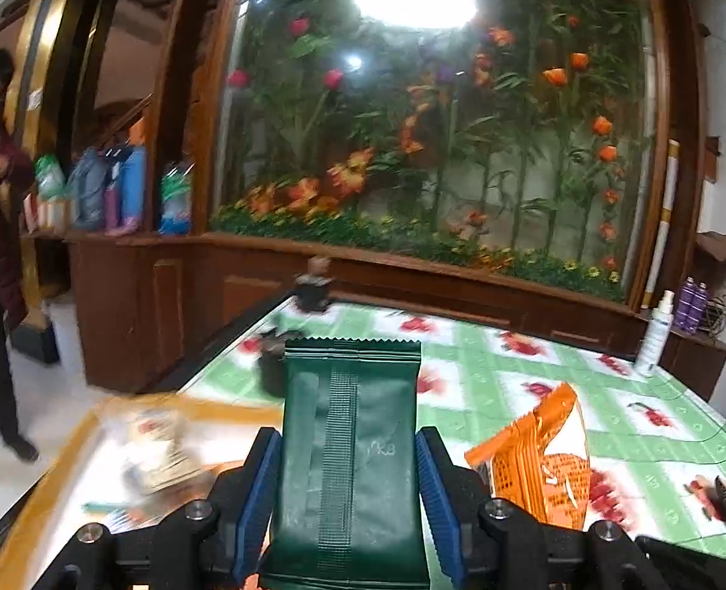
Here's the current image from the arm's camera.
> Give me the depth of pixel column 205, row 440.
0.28 m.
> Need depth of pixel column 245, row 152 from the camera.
1.37 m.
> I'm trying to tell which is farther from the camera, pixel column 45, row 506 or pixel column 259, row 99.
Pixel column 259, row 99.
